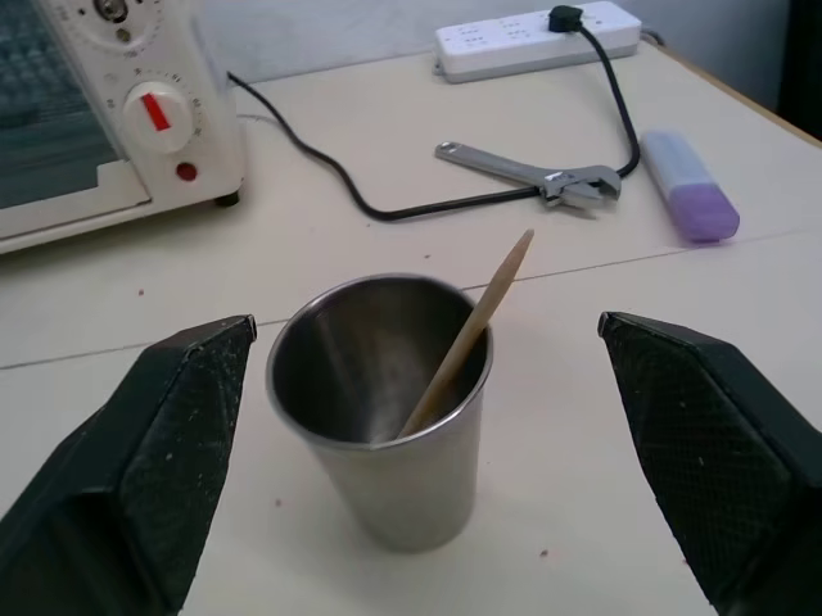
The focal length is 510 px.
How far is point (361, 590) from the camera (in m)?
0.182
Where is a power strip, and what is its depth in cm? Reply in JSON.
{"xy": [538, 37], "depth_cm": 50.3}
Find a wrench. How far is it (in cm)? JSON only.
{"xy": [531, 172], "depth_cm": 35.7}
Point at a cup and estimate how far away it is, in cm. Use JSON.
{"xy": [383, 412], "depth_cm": 19.4}
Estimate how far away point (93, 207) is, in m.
0.338
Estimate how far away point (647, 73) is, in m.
0.479
